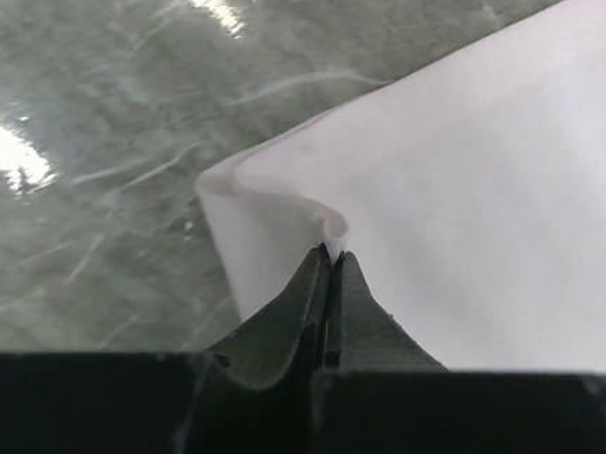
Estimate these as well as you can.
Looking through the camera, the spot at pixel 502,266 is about 0.23 m away.
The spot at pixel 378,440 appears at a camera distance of 0.03 m.
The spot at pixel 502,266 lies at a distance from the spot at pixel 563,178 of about 0.05 m.
